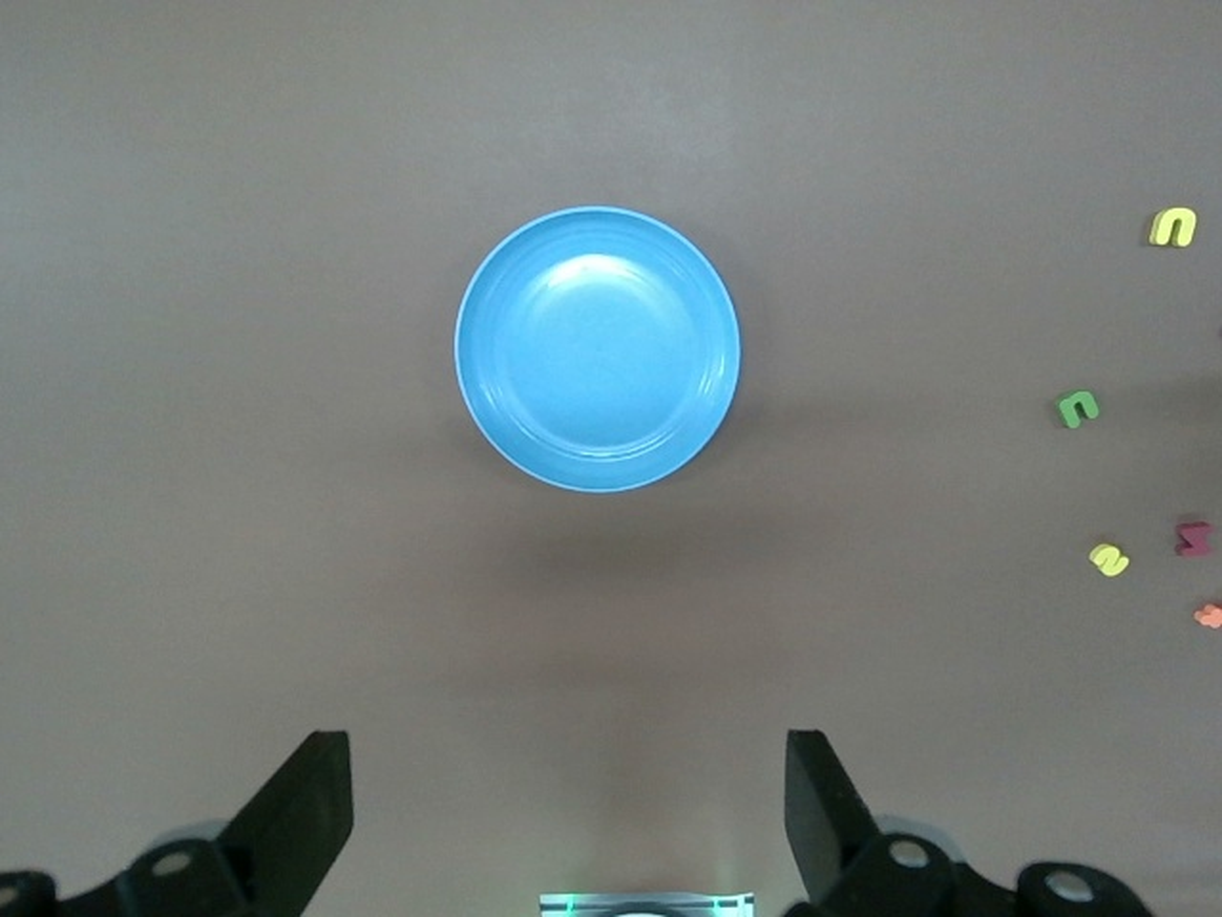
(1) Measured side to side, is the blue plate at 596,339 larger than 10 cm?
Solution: yes
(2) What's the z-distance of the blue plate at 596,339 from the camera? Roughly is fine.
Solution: It's 53 cm away.
